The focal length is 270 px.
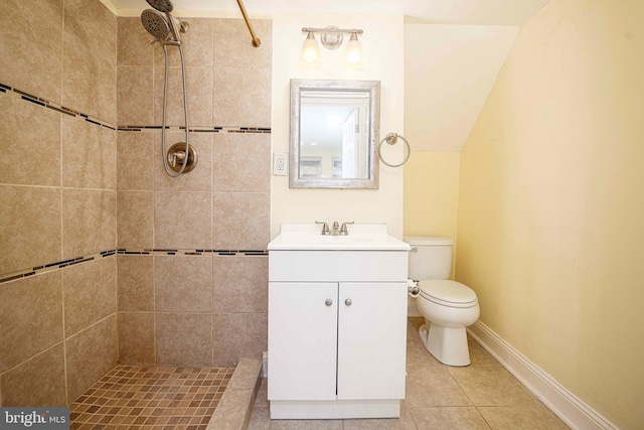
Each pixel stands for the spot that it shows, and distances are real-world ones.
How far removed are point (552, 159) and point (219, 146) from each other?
5.76 feet

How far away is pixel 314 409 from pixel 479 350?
1.24 metres

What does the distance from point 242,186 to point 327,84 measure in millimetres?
755

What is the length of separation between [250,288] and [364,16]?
1690 millimetres

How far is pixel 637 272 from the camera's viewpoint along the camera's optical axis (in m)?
1.00

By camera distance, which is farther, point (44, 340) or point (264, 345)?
point (264, 345)

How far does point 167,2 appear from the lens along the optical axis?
1235 mm

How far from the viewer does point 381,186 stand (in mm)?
1593

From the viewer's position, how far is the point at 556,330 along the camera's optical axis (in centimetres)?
132

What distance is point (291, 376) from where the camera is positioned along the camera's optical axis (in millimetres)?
1200

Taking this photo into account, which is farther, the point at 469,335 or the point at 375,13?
the point at 469,335

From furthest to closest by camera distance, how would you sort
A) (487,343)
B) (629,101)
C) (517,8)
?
(487,343)
(517,8)
(629,101)

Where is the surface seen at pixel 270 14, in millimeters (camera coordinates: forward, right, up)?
(1539, -294, 1135)

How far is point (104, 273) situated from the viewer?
146 centimetres

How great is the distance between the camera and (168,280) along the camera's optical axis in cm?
157

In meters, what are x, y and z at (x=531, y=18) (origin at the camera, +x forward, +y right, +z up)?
(1.52, 1.18, 1.10)

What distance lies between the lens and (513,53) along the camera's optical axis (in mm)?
1650

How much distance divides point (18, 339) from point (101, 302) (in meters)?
0.40

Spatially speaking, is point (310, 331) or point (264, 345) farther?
point (264, 345)

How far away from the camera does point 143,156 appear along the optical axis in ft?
5.06

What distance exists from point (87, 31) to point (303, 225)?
4.71 feet

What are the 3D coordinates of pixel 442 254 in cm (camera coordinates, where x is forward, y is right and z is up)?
(209, 93, -30)

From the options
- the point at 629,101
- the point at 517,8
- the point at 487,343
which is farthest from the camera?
the point at 487,343
